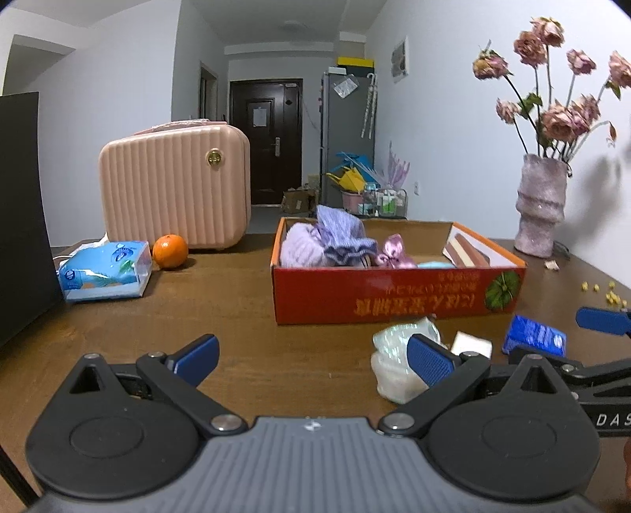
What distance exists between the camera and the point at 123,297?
35.6cm

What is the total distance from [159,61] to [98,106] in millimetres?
788

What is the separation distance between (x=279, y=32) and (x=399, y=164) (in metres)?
2.88

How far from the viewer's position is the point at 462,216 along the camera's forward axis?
4.356ft

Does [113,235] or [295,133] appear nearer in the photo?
[113,235]

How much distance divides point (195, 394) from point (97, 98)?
11.096 feet

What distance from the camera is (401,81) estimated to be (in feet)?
6.41

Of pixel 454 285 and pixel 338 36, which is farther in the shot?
pixel 338 36

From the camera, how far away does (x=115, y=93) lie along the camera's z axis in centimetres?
204.5

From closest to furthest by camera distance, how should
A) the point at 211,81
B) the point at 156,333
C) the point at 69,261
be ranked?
the point at 156,333 → the point at 69,261 → the point at 211,81

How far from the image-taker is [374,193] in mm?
2060

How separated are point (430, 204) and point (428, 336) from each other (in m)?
1.66

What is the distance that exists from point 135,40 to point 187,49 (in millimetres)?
610

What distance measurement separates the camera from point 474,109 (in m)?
1.10

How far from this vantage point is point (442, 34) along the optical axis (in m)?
1.19

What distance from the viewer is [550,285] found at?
418 mm

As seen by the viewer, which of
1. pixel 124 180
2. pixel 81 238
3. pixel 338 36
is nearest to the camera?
pixel 124 180

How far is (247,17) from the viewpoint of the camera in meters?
2.62

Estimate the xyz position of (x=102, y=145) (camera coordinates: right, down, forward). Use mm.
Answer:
(-2128, -1188, 2223)

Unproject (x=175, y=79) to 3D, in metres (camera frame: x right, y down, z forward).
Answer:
(-1.318, -1.755, 2.169)

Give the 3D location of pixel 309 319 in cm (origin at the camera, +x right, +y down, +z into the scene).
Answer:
(-0.5, 6.1, 32.1)

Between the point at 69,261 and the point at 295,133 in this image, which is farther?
the point at 295,133

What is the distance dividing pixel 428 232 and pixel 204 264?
41.0 centimetres
